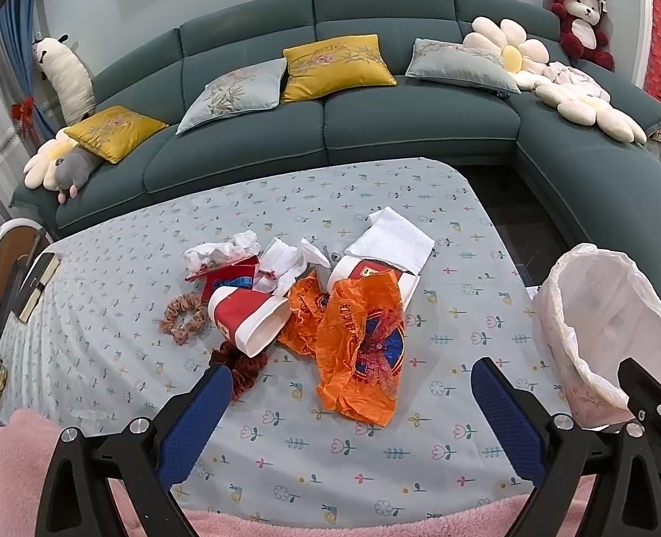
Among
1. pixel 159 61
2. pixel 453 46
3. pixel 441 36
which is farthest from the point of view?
pixel 159 61

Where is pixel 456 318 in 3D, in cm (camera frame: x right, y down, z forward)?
(14.5, 5.8, 31.5)

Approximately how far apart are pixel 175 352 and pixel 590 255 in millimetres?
603

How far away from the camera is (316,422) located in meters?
0.27

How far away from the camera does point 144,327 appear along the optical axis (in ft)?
1.23

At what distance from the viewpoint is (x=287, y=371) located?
307 mm

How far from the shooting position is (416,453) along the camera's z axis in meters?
0.23

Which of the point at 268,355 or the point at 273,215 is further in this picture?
the point at 273,215

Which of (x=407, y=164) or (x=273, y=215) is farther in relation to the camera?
(x=407, y=164)

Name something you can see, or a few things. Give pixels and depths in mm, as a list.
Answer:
- flat white napkin [392, 240]: 386 mm
- dark red scrunchie [243, 369]: 292 mm
- tan scrunchie [184, 319]: 376 mm
- orange plastic bag [358, 343]: 281 mm
- flower-printed tablecloth [396, 448]: 237 mm

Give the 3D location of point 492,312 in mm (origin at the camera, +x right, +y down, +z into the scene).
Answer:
(192, 52, 310)

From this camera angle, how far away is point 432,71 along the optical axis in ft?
2.81

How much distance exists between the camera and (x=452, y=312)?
321 mm

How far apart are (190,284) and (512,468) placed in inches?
18.79

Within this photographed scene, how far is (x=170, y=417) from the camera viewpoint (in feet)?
0.25

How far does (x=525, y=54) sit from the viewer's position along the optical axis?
931 millimetres

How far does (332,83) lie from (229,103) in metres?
0.39

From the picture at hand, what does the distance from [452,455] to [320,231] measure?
1.136ft
